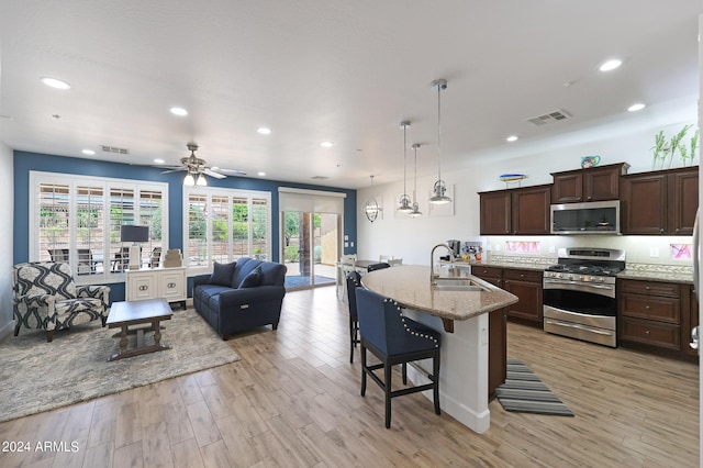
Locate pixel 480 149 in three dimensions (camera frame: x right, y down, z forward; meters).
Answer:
(2.06, -1.34, 4.72)

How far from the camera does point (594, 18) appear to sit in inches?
71.9

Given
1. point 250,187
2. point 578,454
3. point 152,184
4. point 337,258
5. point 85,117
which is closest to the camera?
point 578,454

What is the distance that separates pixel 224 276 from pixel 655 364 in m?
6.07

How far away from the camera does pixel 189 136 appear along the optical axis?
402 cm

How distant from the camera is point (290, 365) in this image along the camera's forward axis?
3.26m

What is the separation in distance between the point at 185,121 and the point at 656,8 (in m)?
4.12

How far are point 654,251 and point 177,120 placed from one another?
243 inches

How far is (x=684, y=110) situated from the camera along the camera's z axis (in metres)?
3.26

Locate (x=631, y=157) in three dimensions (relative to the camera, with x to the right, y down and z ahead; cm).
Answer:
(383, -105, 405)

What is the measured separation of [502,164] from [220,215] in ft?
19.1

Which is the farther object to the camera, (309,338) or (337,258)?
(337,258)

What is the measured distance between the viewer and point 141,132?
3.79m

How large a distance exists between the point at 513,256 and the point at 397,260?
214 centimetres

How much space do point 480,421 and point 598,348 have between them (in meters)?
2.57

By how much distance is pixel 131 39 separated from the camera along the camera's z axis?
1986 mm

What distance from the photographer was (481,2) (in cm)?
171

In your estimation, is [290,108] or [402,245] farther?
[402,245]

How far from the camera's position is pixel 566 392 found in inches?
104

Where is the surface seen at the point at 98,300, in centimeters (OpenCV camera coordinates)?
(-381, 100, 445)

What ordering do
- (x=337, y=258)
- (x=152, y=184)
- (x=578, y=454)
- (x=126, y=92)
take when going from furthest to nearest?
(x=337, y=258), (x=152, y=184), (x=126, y=92), (x=578, y=454)

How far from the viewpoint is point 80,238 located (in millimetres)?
5082

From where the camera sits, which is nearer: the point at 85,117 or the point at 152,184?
the point at 85,117
